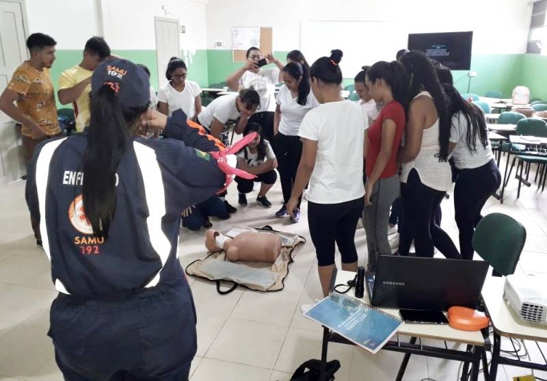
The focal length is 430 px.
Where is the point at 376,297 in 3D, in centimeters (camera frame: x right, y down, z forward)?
(39, 40, 160)

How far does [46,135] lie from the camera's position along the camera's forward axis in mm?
3465

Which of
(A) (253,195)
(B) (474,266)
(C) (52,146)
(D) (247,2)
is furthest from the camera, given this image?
(D) (247,2)

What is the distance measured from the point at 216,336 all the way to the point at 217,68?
27.8 feet

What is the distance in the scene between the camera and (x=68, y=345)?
1089 mm

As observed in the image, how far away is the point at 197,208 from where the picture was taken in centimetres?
390

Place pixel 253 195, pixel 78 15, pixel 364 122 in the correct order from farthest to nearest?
pixel 78 15 → pixel 253 195 → pixel 364 122

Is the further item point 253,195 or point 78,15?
point 78,15

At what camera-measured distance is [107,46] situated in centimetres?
320

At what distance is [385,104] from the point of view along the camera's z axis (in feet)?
8.05

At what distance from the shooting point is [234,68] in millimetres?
9867

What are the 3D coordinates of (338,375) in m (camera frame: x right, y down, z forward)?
(0.32, 0.92, 2.12)

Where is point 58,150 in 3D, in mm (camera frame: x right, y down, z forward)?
(-527, -97, 1045)

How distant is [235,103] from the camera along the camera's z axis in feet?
12.0

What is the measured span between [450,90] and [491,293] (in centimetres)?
133

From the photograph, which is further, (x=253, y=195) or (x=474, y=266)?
(x=253, y=195)

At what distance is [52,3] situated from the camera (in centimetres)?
532

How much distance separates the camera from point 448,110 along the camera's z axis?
8.13ft

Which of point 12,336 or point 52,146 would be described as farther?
point 12,336

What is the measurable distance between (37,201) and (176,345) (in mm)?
520

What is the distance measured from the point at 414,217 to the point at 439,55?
576 cm

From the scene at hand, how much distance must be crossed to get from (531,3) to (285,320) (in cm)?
880

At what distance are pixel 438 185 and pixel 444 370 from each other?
1.01 metres
